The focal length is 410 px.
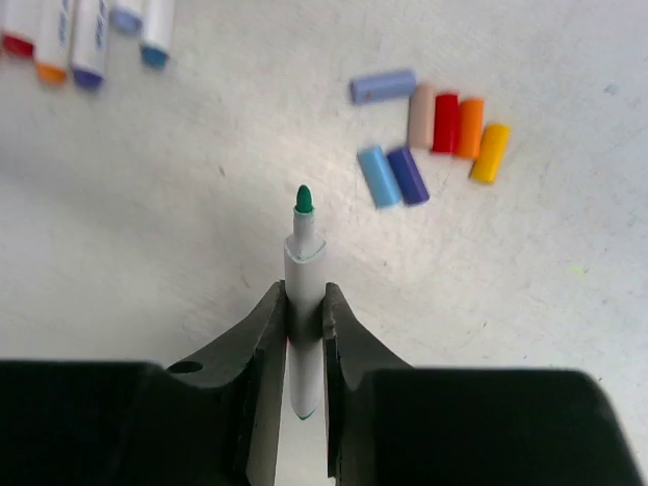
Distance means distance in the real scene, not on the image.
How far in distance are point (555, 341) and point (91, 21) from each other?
0.296 meters

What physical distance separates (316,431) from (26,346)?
0.157m

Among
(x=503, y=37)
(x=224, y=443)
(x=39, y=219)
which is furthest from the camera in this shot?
(x=503, y=37)

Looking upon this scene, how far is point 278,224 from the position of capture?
210 millimetres

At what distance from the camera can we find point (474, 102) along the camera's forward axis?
207 millimetres

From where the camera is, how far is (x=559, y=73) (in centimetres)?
22.1

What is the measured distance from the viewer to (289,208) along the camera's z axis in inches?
8.27

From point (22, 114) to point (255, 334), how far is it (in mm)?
174

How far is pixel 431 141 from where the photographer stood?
20.6 centimetres

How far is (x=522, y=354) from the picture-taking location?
0.789 feet

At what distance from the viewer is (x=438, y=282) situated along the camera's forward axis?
227 millimetres

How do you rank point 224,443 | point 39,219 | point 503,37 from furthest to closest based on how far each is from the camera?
point 503,37 > point 39,219 > point 224,443

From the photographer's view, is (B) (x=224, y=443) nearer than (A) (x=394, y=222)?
Yes

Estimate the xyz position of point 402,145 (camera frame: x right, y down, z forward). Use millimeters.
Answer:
(41, -51, 214)

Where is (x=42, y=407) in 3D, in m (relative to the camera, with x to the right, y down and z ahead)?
(-0.023, 0.013, 0.032)

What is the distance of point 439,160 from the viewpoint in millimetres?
218

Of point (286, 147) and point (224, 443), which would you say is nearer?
point (224, 443)

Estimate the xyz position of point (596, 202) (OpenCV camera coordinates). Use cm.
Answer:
(15.8, -2.4, 23.4)

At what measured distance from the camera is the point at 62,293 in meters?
0.200

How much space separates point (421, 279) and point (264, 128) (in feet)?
0.380

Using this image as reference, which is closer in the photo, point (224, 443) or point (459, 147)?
point (224, 443)

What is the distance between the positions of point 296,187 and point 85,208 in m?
0.103

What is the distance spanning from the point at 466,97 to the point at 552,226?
0.293 ft
